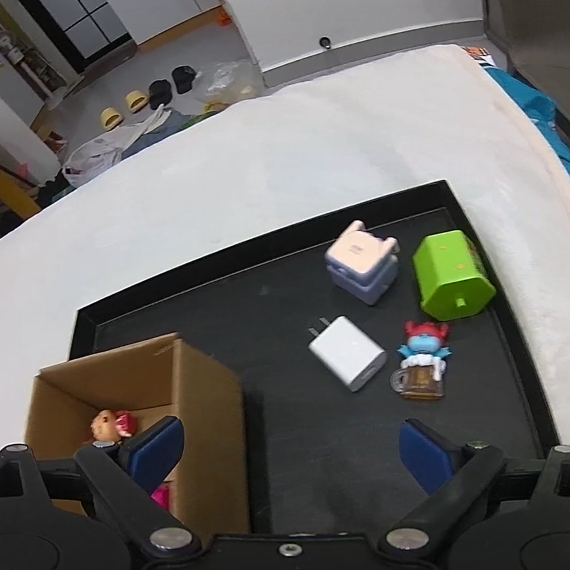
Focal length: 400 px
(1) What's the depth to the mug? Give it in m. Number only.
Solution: 0.276
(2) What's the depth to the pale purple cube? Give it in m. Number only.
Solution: 0.302
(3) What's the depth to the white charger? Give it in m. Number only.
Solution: 0.297
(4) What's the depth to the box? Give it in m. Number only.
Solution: 0.259
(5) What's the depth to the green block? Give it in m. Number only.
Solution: 0.264
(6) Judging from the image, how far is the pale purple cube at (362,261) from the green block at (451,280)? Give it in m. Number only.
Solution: 0.071
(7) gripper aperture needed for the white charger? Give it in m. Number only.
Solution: 0.053
